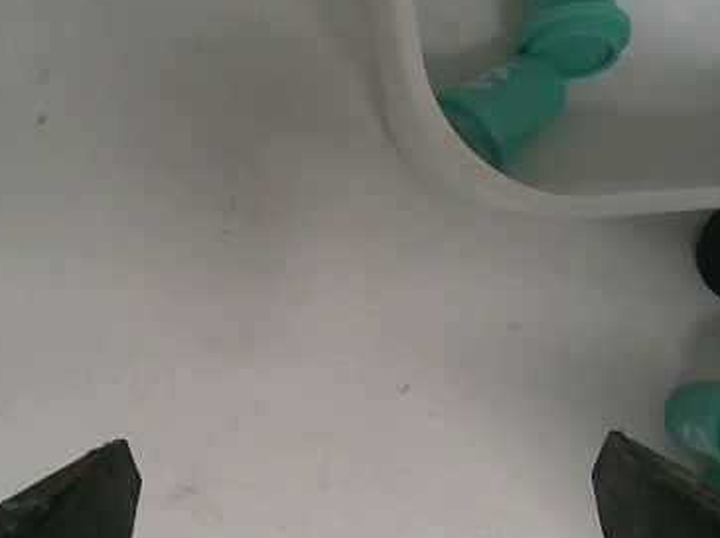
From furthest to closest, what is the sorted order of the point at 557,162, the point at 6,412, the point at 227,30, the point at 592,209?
the point at 557,162, the point at 227,30, the point at 6,412, the point at 592,209

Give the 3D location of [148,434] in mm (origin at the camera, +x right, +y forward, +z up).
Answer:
(-70, 248, -55)

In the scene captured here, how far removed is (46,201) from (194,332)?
0.209 ft

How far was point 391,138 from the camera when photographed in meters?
0.28

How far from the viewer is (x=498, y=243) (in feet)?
0.92

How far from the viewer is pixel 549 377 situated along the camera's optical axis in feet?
0.92

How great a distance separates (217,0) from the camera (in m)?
0.27

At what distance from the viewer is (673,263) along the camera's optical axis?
0.969ft

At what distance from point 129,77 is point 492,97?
118mm

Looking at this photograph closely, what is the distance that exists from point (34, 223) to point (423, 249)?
0.428ft

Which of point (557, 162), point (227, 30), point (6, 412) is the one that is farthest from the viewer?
point (557, 162)

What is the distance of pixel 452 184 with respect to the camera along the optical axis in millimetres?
274

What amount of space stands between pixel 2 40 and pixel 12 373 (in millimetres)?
108

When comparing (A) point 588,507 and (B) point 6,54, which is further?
(A) point 588,507

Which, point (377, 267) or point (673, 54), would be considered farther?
point (673, 54)

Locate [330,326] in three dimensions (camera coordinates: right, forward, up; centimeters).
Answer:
(-1.0, 26.5, -2.0)

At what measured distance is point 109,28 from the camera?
0.26 meters

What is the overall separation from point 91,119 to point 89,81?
12mm

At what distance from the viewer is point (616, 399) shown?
28.6cm

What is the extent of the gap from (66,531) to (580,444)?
0.21 m

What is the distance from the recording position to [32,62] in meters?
0.25

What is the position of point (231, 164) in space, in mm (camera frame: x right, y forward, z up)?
(-43, 262, 35)

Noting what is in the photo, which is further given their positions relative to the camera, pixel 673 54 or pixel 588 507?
pixel 673 54
